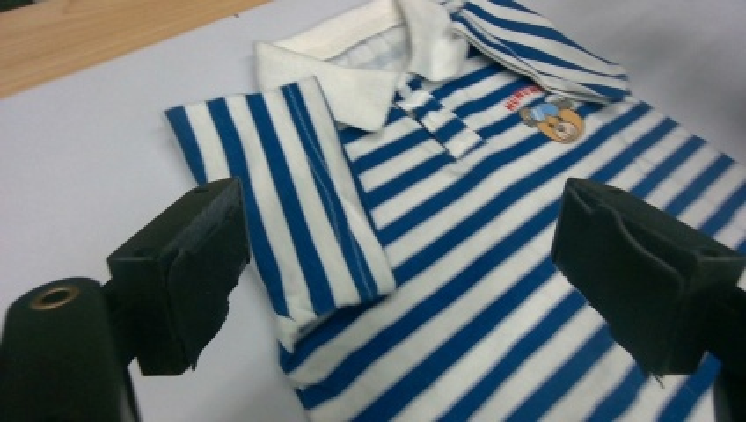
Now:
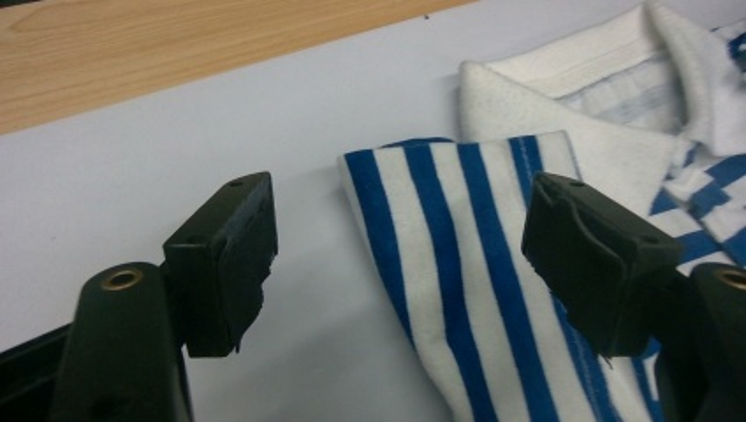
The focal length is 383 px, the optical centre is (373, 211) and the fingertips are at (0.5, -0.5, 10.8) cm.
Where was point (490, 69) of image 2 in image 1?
[272, 44]
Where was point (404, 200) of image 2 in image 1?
[208, 136]
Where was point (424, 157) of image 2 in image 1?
[221, 106]
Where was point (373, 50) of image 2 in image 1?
[194, 43]
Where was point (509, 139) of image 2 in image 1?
[280, 87]
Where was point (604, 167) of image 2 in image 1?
[355, 98]
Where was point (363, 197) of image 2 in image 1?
[181, 139]
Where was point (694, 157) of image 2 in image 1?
[421, 84]
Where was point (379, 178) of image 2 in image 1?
[189, 124]
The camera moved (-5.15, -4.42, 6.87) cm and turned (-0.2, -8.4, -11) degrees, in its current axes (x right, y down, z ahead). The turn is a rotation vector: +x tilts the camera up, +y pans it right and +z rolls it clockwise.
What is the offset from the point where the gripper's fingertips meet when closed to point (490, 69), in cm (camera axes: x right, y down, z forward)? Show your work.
Match in image 1: (272, 44)
Lens distortion: small
Without the rotation = (272, 44) rotated by (0.2, 8.4, 11) degrees = (363, 35)
Parallax in x = 363 - 490 = -127 px
Pixels from centre = 363 - 373 = -10 px
Depth = (focal length · move right - pixels from centre · move ahead) / parallax = (383 · (-5.15) - (-10) · 6.87) / (-127) = (-1972.45 - (-68.7)) / (-127) = -1903.75 / (-127) = 15.0 cm
Right of the camera = (x - centre x) · depth / focal length = (490 - 373) · 15.0 / 383 = 4.6 cm
Down from the camera = (y - centre y) · depth / focal length = (69 - 211) · 15.0 / 383 = -5.6 cm
From the fingertips = (right, down, depth) - fingertips = (4.6, -5.6, 15.0) - (0.5, -0.5, 10.8) = (4.1, -5.1, 4.2) cm
Would closing now pinch that exact spot? no
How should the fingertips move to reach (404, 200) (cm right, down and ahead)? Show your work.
Match in image 1: (208, 136)
Lens distortion: small
Without the rotation = (208, 136) rotated by (0.2, 8.4, 11) degrees = (287, 115)
Parallax in x = 287 - 404 = -117 px
Pixels from centre = 287 - 373 = -86 px
Depth = (focal length · move right - pixels from centre · move ahead) / parallax = (383 · (-5.15) - (-86) · 6.87) / (-117) = (-1972.45 - (-590.82)) / (-117) = -1381.63 / (-117) = 11.8 cm
Right of the camera = (x - centre x) · depth / focal length = (404 - 373) · 11.8 / 383 = 1.0 cm
Down from the camera = (y - centre y) · depth / focal length = (200 - 211) · 11.8 / 383 = -0.3 cm
From the fingertips = (right, down, depth) - fingertips = (1.0, -0.3, 11.8) - (0.5, -0.5, 10.8) = (0.5, 0.2, 1.0) cm
Would closing now pinch that exact spot? maybe
